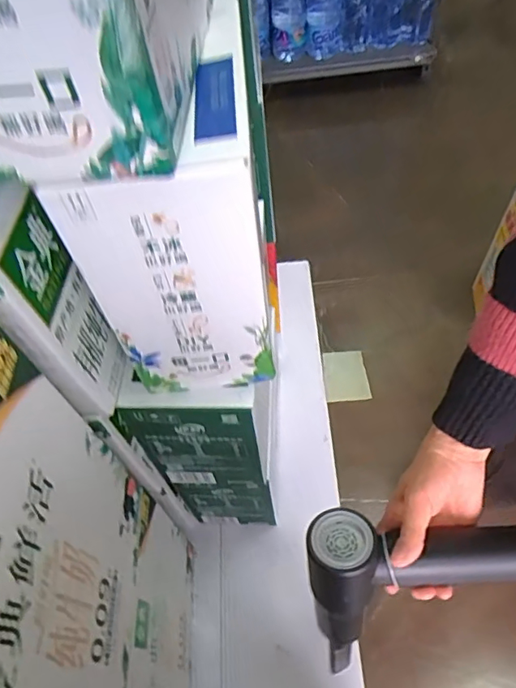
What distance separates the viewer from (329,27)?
4.646ft

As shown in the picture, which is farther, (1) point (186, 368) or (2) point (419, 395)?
(2) point (419, 395)

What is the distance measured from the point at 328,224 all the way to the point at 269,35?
58.4cm

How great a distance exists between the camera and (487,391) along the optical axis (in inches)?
16.02

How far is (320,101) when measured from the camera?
1495 mm

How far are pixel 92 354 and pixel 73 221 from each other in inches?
6.42

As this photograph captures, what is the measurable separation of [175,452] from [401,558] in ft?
0.84

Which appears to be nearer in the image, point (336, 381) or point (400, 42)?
point (336, 381)

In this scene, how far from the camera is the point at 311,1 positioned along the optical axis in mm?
1374

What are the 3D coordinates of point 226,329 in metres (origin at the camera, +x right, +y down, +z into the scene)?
(-0.024, -0.011, 0.399)

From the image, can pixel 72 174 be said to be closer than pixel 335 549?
Yes

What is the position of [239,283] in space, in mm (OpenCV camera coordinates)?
(-13, -43, 361)

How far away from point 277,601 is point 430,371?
0.56 m

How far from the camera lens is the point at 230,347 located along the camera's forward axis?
424mm

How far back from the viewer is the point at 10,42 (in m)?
0.21

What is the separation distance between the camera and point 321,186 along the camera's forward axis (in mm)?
1602

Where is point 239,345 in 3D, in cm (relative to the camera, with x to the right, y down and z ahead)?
(-1.5, 0.1, 42.1)

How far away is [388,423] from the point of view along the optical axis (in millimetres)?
999

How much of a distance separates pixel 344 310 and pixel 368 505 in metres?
0.50

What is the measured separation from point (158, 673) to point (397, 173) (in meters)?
1.45

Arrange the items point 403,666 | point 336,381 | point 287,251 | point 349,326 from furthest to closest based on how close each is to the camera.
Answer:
point 287,251 → point 349,326 → point 336,381 → point 403,666

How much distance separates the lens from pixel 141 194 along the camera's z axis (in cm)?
28.2

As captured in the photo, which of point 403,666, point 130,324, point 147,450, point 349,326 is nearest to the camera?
point 130,324
